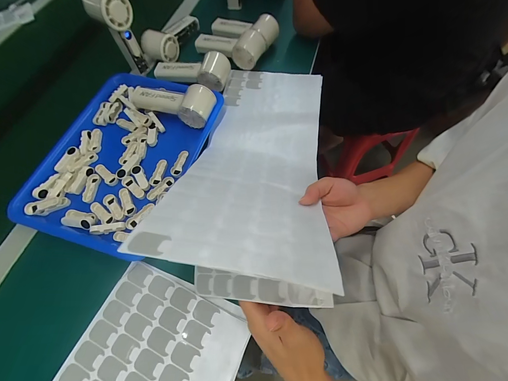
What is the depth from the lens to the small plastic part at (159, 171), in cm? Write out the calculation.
Edge pixels: (165, 160), (152, 185)
Actual size parallel to the image plane ≈ 5.0 cm
Size in pixels = √((165 − 152)² + (185 − 160)²) = 28 px
Focal length ≈ 240 px
Depth = focal length × actual size ÷ size in pixels = 240 × 5.0 ÷ 28 = 42.9 cm
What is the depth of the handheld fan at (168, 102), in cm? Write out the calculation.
Edge pixels: (130, 92), (208, 120)
Actual size parallel to the image plane ≈ 15.6 cm
Size in pixels = √((208 − 130)² + (120 − 92)²) = 83 px
Depth = focal length × actual size ÷ size in pixels = 240 × 15.6 ÷ 83 = 45.1 cm
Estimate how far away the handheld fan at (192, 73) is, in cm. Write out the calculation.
Edge pixels: (158, 63), (228, 78)
Actual size parallel to the image plane ≈ 14.6 cm
Size in pixels = √((228 − 158)² + (78 − 63)²) = 72 px
Depth = focal length × actual size ÷ size in pixels = 240 × 14.6 ÷ 72 = 48.7 cm
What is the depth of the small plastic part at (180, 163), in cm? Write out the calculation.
Edge pixels: (187, 151), (173, 176)
Actual size parallel to the image plane ≈ 5.0 cm
Size in pixels = √((187 − 173)² + (176 − 151)²) = 29 px
Depth = focal length × actual size ÷ size in pixels = 240 × 5.0 ÷ 29 = 41.4 cm
